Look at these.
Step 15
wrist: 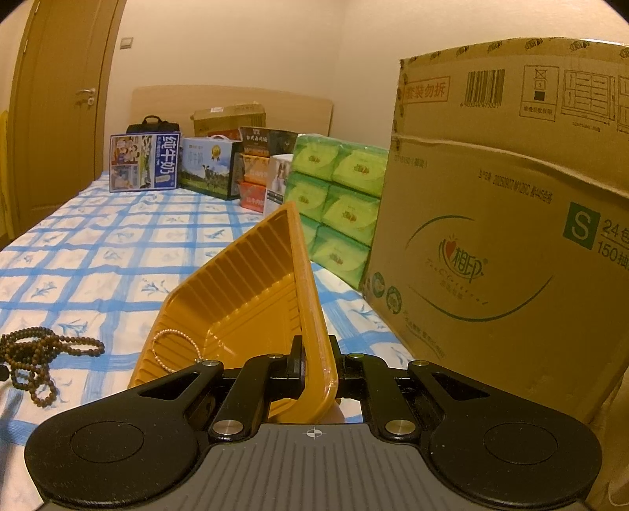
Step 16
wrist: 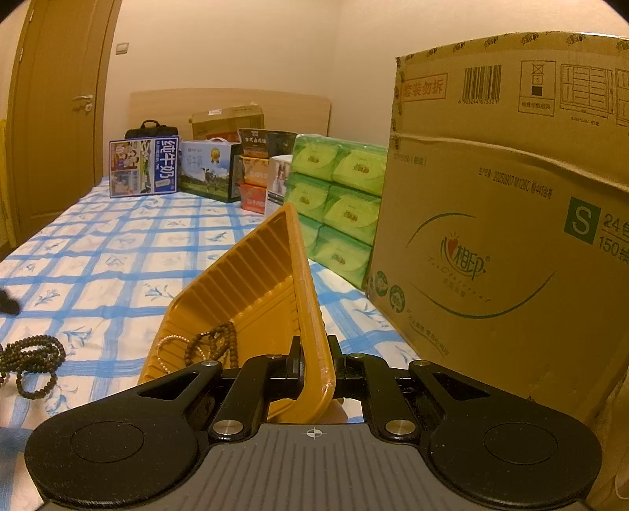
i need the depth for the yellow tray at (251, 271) 13.6 in or so.
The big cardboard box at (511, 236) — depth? It's 8.7 in away.
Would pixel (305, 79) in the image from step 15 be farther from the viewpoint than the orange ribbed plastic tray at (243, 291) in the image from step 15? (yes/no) yes
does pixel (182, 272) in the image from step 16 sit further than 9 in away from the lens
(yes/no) yes
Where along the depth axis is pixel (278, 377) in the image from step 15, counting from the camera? It's about 3.6 in away.
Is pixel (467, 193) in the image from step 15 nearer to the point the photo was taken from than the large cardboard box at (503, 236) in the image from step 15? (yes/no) no
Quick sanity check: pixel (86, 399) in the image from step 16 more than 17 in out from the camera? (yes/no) no
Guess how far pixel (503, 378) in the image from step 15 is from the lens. Maybe 9.0 in.
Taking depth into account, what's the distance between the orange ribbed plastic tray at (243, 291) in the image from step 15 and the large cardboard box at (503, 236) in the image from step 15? The distance is about 11.6 in.
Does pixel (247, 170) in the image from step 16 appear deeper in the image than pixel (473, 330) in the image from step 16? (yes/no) yes
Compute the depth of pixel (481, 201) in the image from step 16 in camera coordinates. 9.8 in from the camera.
